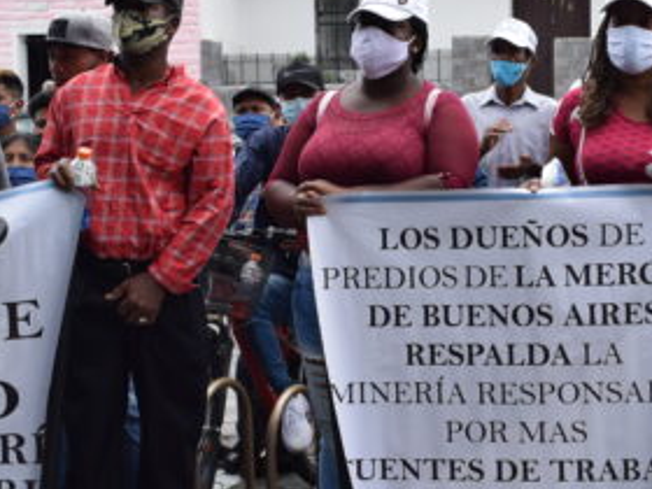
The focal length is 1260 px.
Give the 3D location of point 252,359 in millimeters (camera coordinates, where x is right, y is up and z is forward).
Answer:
(-296, -479, 5416)

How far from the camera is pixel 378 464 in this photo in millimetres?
3798

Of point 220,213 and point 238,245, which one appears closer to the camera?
point 220,213

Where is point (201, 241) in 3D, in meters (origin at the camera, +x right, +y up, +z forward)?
(-0.38, 0.01, 4.00)

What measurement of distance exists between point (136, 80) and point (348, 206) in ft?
2.83

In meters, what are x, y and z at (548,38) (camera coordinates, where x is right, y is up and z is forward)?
(3.22, 3.01, 18.06)

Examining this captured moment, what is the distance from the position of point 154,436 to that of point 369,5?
1.51 metres

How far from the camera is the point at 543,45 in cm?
1790

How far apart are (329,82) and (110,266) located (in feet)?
47.3

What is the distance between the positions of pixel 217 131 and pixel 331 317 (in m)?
0.73

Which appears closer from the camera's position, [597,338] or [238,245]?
[597,338]

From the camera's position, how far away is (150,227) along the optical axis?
4.01m

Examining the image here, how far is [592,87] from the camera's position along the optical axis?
3700 mm

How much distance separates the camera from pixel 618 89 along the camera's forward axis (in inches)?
145

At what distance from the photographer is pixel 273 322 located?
5072 mm

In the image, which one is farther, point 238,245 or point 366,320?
point 238,245

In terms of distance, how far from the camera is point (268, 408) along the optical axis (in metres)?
5.46

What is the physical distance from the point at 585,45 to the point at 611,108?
455 inches

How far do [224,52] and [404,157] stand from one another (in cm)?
1609

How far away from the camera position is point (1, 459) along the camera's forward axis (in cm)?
410

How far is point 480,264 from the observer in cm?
364
